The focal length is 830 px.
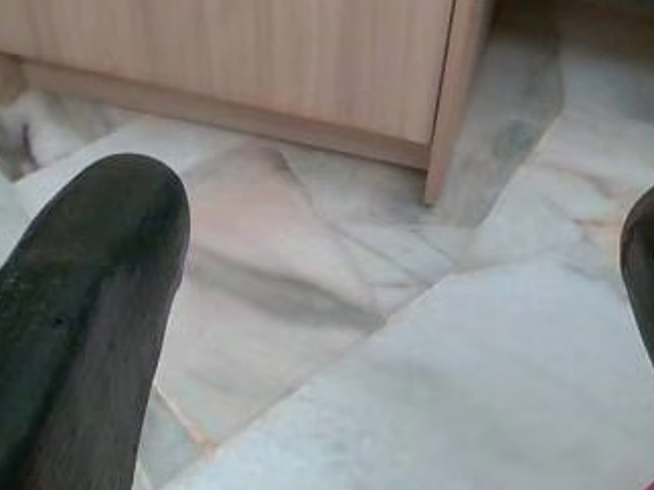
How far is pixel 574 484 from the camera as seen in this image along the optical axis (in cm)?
71.6

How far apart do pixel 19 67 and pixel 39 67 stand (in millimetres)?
26

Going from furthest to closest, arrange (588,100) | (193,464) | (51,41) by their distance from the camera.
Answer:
(588,100) > (51,41) > (193,464)

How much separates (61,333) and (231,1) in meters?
0.809

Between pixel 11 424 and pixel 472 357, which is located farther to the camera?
pixel 472 357

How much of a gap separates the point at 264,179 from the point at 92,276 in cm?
89.5

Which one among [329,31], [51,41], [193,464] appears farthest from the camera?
[51,41]

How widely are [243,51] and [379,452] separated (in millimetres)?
433

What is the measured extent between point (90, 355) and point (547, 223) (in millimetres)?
912

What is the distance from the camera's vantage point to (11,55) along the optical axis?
986 mm

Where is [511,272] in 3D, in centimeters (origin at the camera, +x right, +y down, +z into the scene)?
(19.8, 2.9, 88.3)

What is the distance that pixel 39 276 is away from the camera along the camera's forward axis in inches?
2.90

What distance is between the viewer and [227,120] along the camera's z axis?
1.001 m

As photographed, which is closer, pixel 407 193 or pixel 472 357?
pixel 472 357

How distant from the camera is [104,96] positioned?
1028 mm

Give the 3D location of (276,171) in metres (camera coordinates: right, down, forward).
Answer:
(-0.060, -0.088, 0.973)

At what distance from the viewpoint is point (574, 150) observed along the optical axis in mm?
1032

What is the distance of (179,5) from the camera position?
852 mm

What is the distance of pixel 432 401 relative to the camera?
770 millimetres

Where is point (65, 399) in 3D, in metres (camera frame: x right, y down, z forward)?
(-0.020, 0.012, 0.064)

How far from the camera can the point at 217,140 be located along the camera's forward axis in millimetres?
1006

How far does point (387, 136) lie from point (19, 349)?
854mm

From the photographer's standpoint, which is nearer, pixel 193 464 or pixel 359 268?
pixel 193 464
